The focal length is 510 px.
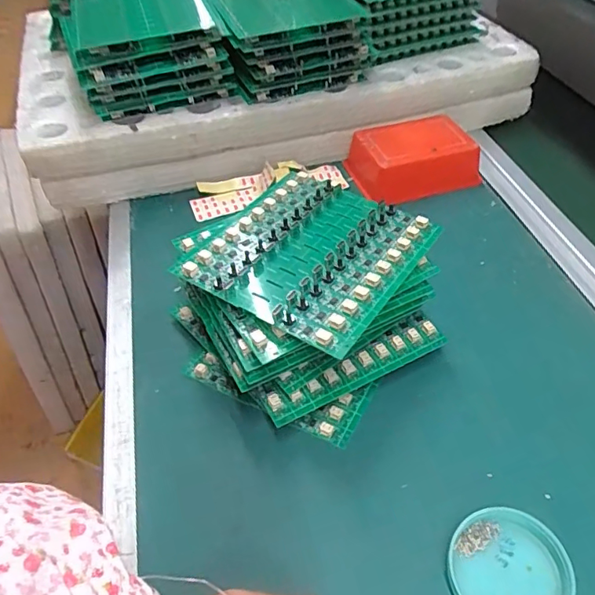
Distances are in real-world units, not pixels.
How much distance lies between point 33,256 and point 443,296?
775mm

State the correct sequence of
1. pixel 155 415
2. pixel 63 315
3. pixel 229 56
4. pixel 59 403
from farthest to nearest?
pixel 59 403
pixel 63 315
pixel 229 56
pixel 155 415

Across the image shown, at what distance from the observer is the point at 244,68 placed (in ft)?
1.690

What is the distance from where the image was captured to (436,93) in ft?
1.815

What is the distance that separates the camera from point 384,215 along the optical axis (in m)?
0.365

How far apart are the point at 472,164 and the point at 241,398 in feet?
1.146

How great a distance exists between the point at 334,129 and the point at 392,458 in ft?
1.198

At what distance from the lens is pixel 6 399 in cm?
131.2

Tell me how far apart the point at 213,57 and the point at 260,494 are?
410 millimetres

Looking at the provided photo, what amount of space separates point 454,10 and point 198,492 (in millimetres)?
573

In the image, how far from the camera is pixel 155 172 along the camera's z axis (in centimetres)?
52.6

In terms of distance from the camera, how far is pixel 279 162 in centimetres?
54.9

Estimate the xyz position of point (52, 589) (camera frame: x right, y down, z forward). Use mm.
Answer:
(-111, 134, 237)

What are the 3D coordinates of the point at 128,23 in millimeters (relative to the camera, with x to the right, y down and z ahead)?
(-202, -329, 632)

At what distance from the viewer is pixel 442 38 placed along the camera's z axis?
59.4 cm

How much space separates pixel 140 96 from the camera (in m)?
0.504

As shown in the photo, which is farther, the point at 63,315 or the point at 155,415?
the point at 63,315

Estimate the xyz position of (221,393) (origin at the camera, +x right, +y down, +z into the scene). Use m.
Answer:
(-0.054, 0.070, 0.370)

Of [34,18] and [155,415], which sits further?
[34,18]

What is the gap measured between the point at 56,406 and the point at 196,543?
37.36 inches

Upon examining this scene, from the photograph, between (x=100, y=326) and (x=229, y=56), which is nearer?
(x=229, y=56)

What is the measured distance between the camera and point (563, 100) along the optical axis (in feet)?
1.986

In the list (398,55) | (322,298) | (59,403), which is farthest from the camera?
(59,403)
